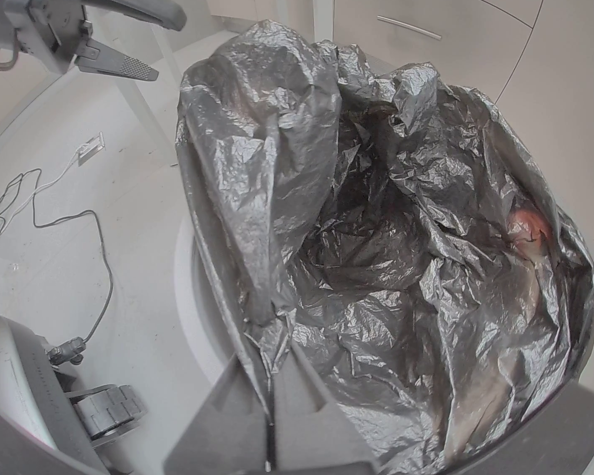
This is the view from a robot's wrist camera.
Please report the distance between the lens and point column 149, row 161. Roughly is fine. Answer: about 18 inches
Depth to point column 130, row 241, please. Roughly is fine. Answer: about 15 inches
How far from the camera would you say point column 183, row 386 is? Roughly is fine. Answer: about 11 inches
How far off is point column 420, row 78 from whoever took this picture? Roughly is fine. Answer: about 5 inches
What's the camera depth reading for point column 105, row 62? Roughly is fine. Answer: about 4 inches
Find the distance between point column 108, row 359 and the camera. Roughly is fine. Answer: about 11 inches
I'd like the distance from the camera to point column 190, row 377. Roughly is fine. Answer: about 12 inches
